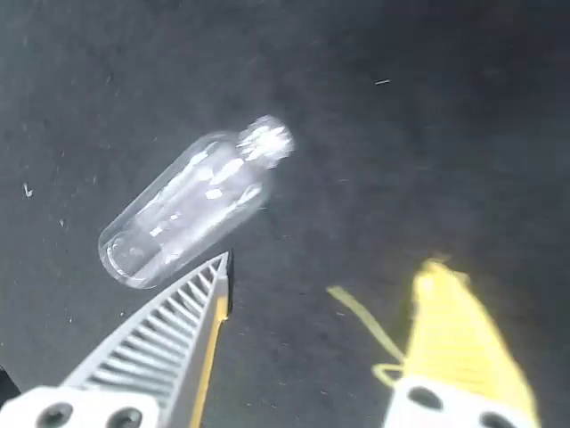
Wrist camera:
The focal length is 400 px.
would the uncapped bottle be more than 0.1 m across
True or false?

False

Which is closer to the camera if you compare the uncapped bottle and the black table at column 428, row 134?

black table

